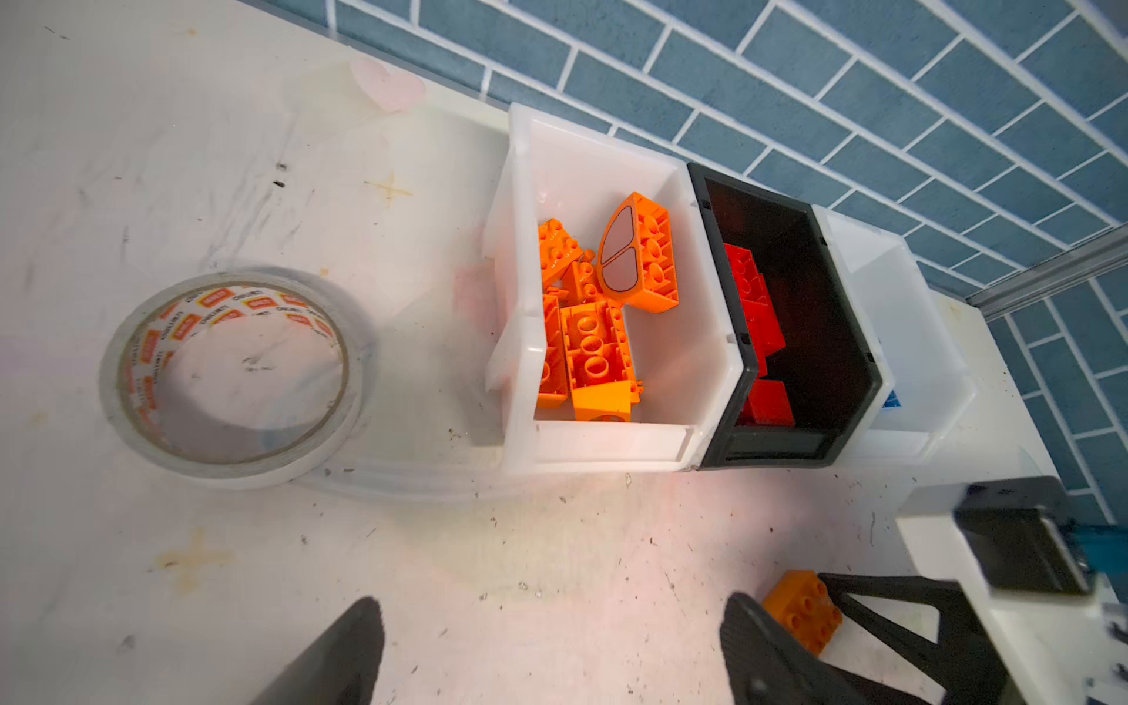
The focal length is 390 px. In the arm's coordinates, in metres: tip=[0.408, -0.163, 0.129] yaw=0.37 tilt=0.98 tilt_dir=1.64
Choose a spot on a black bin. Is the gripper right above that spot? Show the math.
Black bin: at (824, 365)
Where the gripper would land: (455, 592)
Error right in the picture: about 0.234 m
Error up in the picture: about 0.130 m
Picture right, in the arm's axes = (cos(yaw), sin(yaw)) = (cos(0.37), sin(0.37)) = (0.932, 0.362)
Picture up, in the arm's axes = (-sin(yaw), cos(yaw)) = (-0.362, 0.932)
Move = error right * picture right + error up * picture up = 0.234 * (0.932, 0.362) + 0.130 * (-0.362, 0.932) = (0.171, 0.206) m
New position = tip + move = (0.408, -0.163) + (0.171, 0.206) = (0.579, 0.043) m
Length of the move = sqrt(0.171^2 + 0.206^2) = 0.268 m
Lined up (within 0.02 m)? 0.268 >= 0.02, so no
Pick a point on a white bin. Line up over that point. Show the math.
White bin: at (570, 174)
Where the gripper would land: (455, 592)
Error right in the picture: about 0.039 m
Error up in the picture: about 0.221 m
Picture right, in the arm's axes = (cos(yaw), sin(yaw)) = (cos(0.37), sin(0.37)) = (0.932, 0.362)
Picture up, in the arm's axes = (-sin(yaw), cos(yaw)) = (-0.362, 0.932)
Move = error right * picture right + error up * picture up = 0.039 * (0.932, 0.362) + 0.221 * (-0.362, 0.932) = (-0.044, 0.220) m
New position = tip + move = (0.408, -0.163) + (-0.044, 0.220) = (0.364, 0.057) m
Length of the move = sqrt((-0.044)^2 + 0.220^2) = 0.224 m
Already lined up (within 0.02 m)? 0.224 >= 0.02, so no
